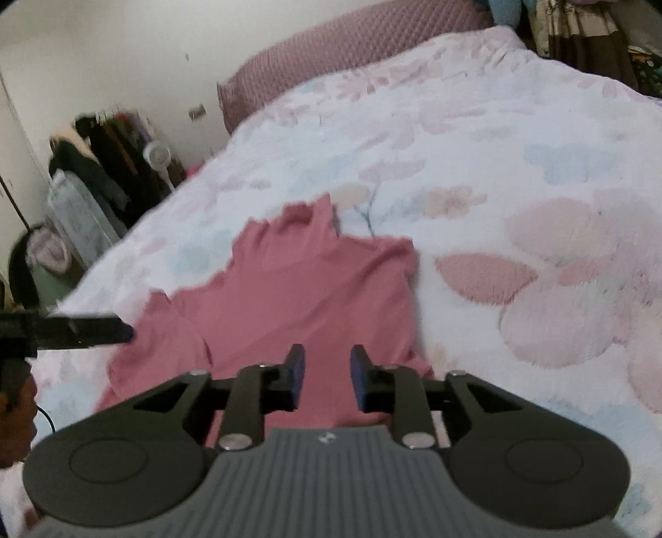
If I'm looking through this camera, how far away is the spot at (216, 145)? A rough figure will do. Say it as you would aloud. two hundred fifty-two centimetres
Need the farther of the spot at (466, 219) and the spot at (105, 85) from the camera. the spot at (105, 85)
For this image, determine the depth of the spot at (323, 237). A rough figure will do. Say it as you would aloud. thirty-four centimetres
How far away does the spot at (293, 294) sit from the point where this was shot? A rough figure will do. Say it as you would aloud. twenty-eight centimetres
